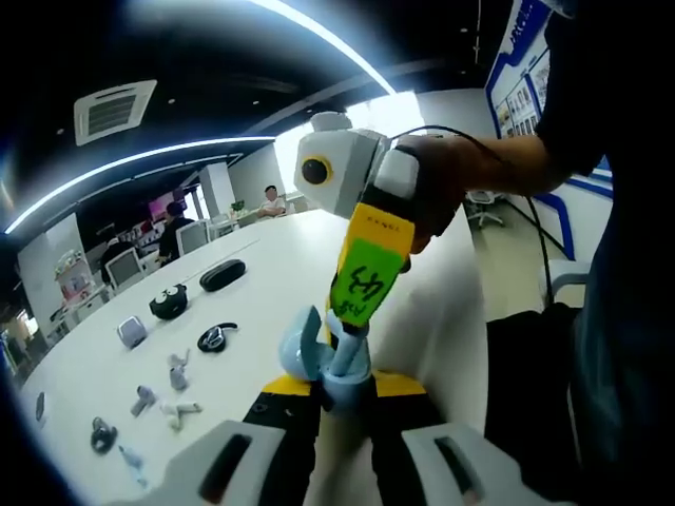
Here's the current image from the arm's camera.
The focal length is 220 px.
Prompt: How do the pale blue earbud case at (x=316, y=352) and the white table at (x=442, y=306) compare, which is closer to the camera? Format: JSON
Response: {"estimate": "pale blue earbud case"}

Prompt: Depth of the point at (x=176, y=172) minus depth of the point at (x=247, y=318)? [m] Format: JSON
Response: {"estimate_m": 4.06}

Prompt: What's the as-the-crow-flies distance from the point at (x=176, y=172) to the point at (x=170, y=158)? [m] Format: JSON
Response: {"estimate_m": 1.14}

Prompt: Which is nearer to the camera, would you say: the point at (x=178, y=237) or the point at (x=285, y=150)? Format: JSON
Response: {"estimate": "point at (x=178, y=237)"}

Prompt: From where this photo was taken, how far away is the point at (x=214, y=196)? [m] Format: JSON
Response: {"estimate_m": 5.34}

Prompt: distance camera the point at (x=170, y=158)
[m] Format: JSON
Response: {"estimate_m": 3.34}

